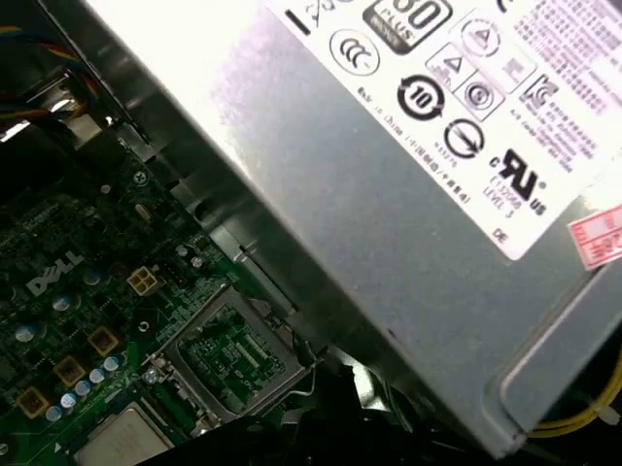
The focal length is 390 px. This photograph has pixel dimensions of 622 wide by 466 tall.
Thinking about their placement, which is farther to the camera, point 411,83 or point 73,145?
point 73,145

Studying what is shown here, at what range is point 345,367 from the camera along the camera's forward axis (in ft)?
0.630

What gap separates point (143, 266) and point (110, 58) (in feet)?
0.423

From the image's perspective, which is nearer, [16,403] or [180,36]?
[180,36]

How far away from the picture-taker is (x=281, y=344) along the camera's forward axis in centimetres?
18.5

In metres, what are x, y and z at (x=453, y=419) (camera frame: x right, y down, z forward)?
(0.019, 0.024, 0.050)

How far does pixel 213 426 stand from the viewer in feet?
0.569

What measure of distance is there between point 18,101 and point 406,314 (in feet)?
0.548

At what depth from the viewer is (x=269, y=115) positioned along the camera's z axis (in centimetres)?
5.1

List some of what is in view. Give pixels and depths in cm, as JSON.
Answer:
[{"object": "cpu", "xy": [120, 446], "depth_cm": 16.4}, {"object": "large grey power-supply box", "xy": [390, 194], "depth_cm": 5.1}]

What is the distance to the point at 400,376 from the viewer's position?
0.060 m

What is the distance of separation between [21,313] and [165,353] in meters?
0.067

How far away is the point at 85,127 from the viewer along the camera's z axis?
0.161 metres

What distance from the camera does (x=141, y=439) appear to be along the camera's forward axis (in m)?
0.166

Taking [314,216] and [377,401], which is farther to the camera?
[377,401]

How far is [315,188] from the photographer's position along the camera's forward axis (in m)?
0.050

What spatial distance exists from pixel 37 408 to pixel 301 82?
7.29 inches

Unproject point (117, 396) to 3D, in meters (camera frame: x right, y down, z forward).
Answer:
(-0.087, 0.071, 0.170)
